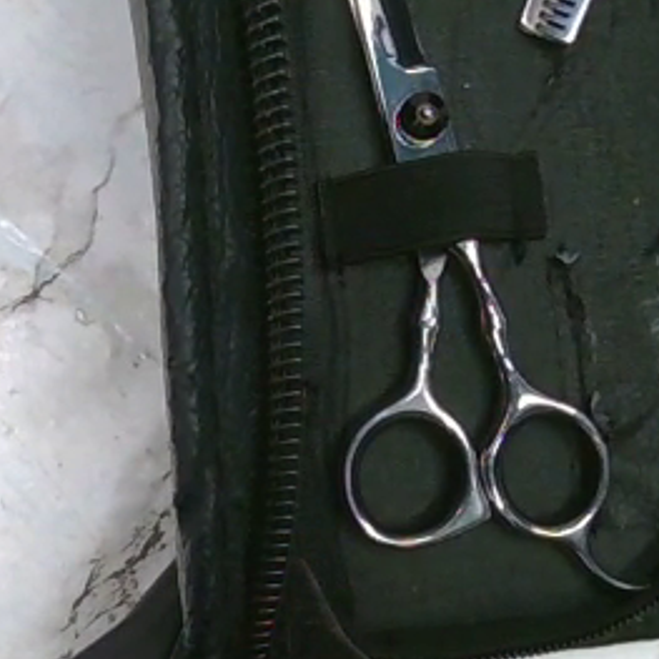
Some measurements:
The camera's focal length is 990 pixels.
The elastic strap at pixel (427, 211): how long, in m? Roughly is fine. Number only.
0.04
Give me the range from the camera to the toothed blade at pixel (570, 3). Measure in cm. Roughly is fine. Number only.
18
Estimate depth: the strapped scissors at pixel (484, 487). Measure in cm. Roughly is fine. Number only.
19
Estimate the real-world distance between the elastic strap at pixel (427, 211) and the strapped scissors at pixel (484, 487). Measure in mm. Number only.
53
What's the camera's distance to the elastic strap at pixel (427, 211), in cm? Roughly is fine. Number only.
18
